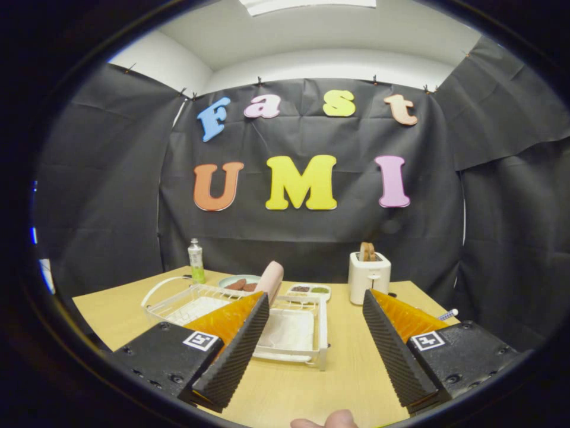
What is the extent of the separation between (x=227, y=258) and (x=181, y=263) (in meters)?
0.325

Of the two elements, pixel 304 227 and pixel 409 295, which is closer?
pixel 409 295

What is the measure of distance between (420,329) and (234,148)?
3.581 ft

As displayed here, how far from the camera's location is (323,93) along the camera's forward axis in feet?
3.062

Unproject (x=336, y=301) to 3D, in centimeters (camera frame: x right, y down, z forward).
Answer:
(16.1, 33.2, 55.6)

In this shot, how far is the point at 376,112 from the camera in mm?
867

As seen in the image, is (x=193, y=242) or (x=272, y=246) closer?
(x=193, y=242)

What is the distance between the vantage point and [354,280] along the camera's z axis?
1.710 feet

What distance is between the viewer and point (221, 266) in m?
0.928

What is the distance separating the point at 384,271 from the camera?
479 millimetres

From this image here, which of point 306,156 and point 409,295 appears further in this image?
point 306,156

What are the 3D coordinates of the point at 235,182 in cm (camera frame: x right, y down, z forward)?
(-26.0, -18.3, 95.7)

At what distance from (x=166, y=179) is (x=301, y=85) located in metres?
1.064

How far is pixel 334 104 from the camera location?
2.997 ft

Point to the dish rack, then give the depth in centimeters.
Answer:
[295,333], 34.9 centimeters

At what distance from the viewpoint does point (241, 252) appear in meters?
0.917

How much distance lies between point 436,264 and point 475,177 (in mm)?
559

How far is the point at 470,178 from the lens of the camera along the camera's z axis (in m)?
0.595
